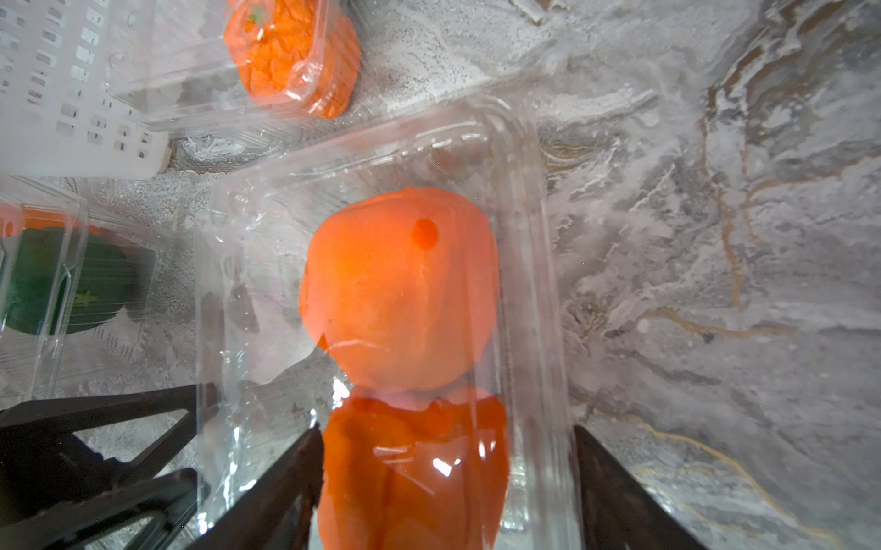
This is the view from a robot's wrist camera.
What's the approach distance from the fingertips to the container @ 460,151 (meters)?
0.106 meters along the approach axis.
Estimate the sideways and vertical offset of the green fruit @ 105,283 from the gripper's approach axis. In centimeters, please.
Go 24.5 centimeters left and 2.1 centimeters down.
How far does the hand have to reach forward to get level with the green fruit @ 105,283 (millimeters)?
The green fruit @ 105,283: 132 millimeters.
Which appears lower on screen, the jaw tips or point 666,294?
The jaw tips are lower in the photo.
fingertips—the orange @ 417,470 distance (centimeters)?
The gap is 1.0 centimeters.
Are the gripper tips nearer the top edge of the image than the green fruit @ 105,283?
No.
